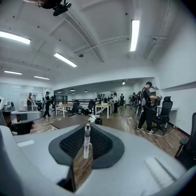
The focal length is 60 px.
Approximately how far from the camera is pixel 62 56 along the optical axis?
5.044ft

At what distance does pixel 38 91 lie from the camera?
354.0 cm

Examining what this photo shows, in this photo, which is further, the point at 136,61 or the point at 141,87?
the point at 141,87

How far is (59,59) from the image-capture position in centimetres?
253.6

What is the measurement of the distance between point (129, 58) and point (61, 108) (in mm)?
6055

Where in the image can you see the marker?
[87, 143]

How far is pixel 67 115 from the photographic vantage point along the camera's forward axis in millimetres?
3316

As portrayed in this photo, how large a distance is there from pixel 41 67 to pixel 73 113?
13.673 feet

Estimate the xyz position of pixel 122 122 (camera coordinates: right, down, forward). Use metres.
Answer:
(0.447, 0.443, 1.011)

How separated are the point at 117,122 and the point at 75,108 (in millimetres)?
2757

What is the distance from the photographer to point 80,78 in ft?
11.924

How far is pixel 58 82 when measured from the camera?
442.4 centimetres

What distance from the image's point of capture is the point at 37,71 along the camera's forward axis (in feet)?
9.555

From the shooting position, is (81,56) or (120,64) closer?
(81,56)

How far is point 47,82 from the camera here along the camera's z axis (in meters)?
4.094

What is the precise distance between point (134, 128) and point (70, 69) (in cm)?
515.8

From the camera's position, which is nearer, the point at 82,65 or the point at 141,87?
the point at 82,65

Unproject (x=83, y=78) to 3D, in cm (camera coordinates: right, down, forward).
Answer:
(-90.9, -131.0, 353.9)
